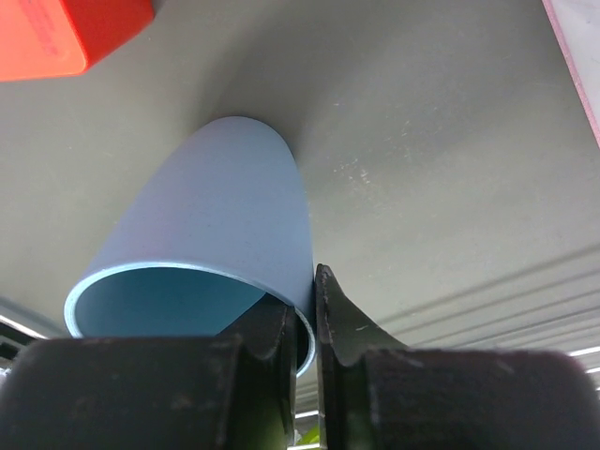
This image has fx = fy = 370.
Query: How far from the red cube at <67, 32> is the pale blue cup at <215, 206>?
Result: Approx. 6.3 cm.
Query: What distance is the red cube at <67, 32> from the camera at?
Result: Approx. 10.1 cm.
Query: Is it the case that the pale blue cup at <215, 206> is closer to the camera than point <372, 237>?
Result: Yes.
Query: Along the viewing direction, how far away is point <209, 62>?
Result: Approx. 16.0 cm.
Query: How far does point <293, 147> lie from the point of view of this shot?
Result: Approx. 18.4 cm.
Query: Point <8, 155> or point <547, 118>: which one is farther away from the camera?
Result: Point <8, 155>.
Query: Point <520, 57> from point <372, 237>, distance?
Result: Approx. 11.5 cm.
